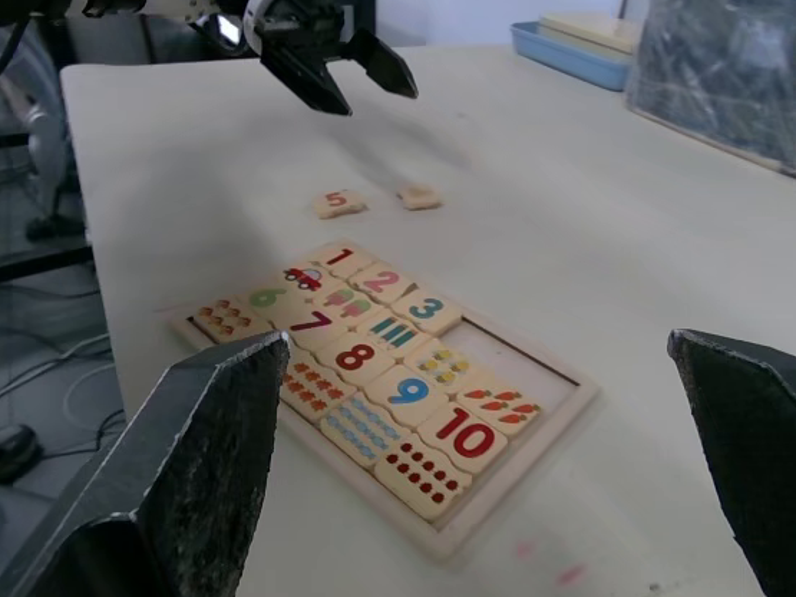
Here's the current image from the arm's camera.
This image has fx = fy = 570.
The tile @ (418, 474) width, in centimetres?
about 3.6 centimetres
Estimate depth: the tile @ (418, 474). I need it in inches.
about 9.3 inches
